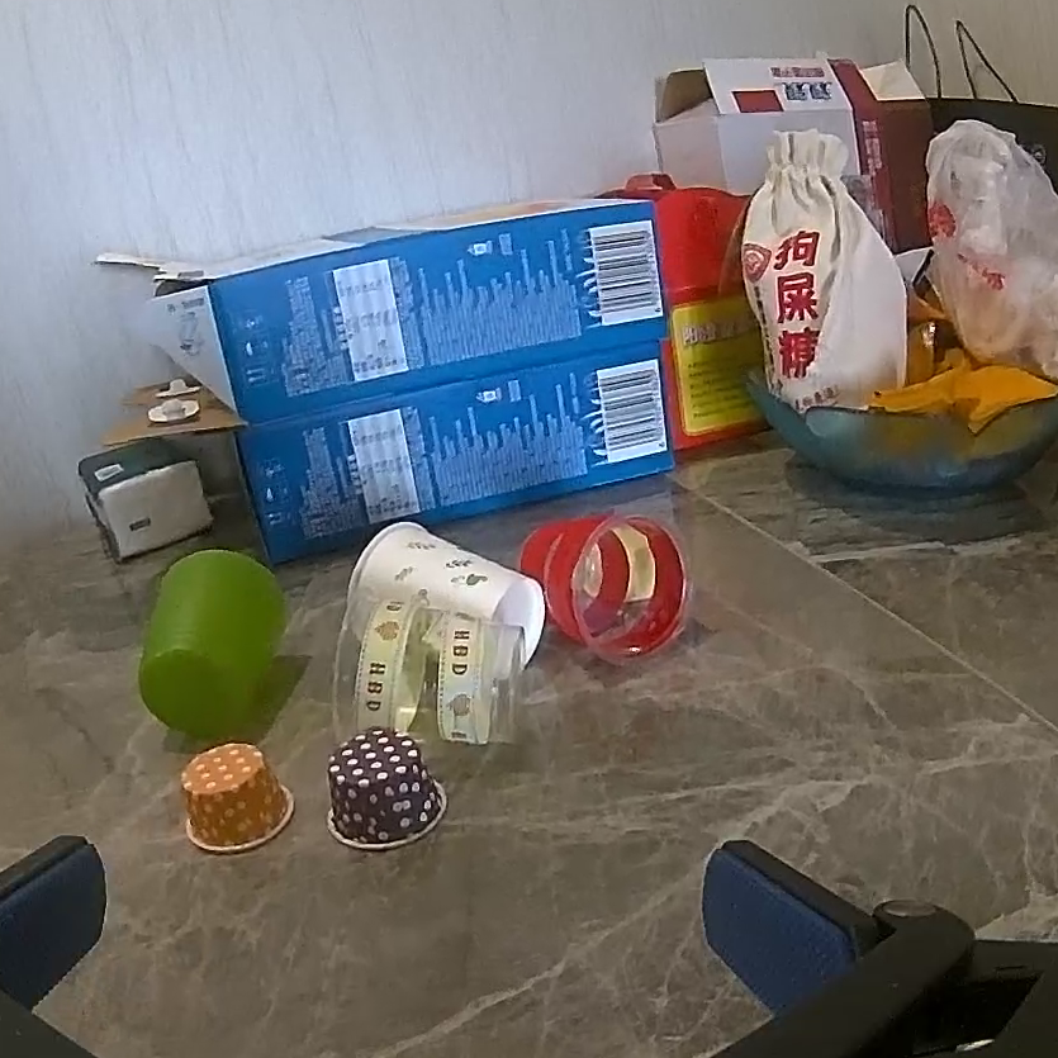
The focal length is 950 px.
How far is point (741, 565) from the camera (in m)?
0.521
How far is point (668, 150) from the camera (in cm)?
81.8
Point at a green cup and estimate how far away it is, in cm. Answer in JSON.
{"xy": [212, 644], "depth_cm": 45.4}
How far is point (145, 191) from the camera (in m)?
0.768
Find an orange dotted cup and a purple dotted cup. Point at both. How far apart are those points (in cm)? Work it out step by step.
Orange dotted cup: at (237, 798), depth: about 38.1 cm
Purple dotted cup: at (383, 790), depth: about 36.4 cm
Gap across the image: about 6.1 cm
Depth gap = 38.1 - 36.4 = 1.7 cm
Total distance = sqrt(gap across the image^2 + depth gap^2) = sqrt(6.1^2 + 1.7^2) = 6.3 cm
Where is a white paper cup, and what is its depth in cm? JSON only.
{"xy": [446, 580], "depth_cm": 44.9}
